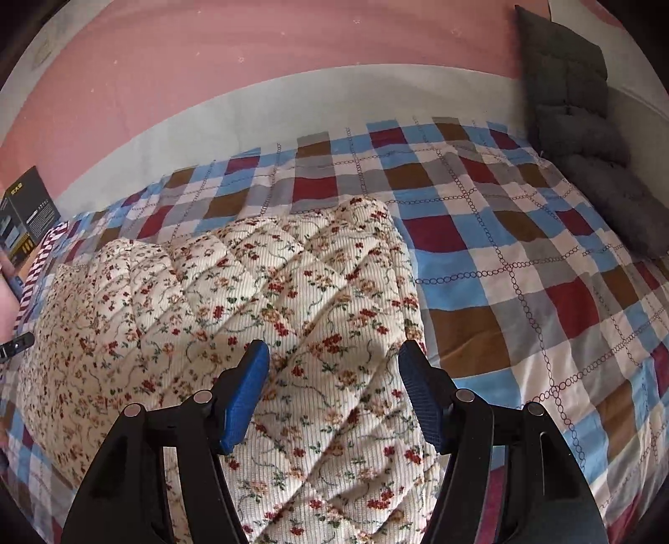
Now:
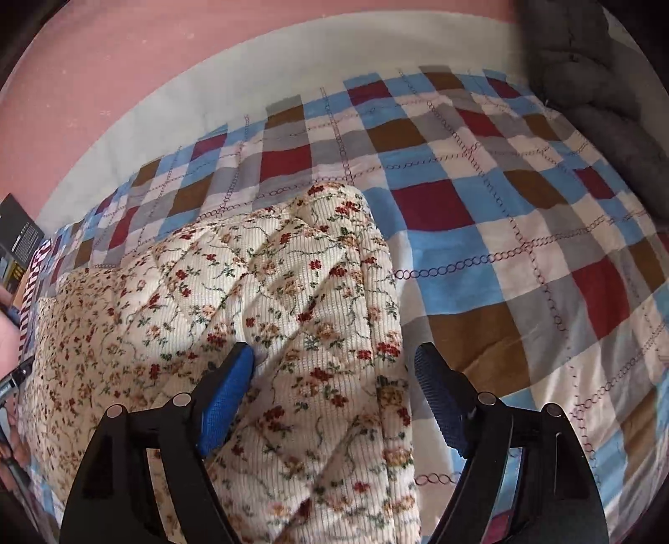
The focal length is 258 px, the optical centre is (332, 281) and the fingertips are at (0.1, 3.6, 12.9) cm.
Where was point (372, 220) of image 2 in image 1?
[395, 230]
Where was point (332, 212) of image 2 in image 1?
[368, 216]
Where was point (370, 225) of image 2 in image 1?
[394, 228]
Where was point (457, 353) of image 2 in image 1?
[451, 338]
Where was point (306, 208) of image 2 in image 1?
[348, 212]
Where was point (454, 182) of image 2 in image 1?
[453, 217]
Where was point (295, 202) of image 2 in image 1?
[339, 208]
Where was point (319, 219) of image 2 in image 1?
[358, 220]
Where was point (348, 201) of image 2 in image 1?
[379, 211]
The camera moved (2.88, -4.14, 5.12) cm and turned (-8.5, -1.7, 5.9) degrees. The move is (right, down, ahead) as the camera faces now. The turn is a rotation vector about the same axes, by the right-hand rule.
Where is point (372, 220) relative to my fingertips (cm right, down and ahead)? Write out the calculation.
In image 1: (395, 230)
Lens distortion: small
Corrected for the turn = (395, 230) rotated by (8.5, 1.7, -5.9) degrees = (398, 181)
Shift in y = 181 - 220 = -39 px
Pixels from centre = 181 - 281 = -100 px
Depth = (focal length * move down - pixels from centre * move ahead) / shift = (258 * (-4.14) - (-100) * 5.12) / (-39) = (-1068.12 - (-512)) / (-39) = -556.12 / (-39) = 14.3 cm
Right of the camera = (x - centre x) * depth / focal length = (372 - 332) * 14.3 / 258 = 2.2 cm
Down from the camera = (y - centre y) * depth / focal length = (220 - 281) * 14.3 / 258 = -3.4 cm
Offset = (right, down, depth) - fingertips = (2.2, -3.4, 14.3) - (0.1, 3.6, 12.9) = (2.1, -7.0, 1.4) cm
Would the fingertips close on that exact spot? no
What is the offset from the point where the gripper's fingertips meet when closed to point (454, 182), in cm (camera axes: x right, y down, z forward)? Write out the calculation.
In image 1: (453, 217)
Lens distortion: too large to triangulate
Estimated depth ~ 24.5 cm
Right of the camera ~ 13.4 cm
Down from the camera ~ -10.8 cm
Offset = (right, down, depth) - fingertips = (13.4, -10.8, 24.5) - (0.1, 3.6, 12.9) = (13.3, -14.4, 11.6) cm
Would the fingertips close on that exact spot? no
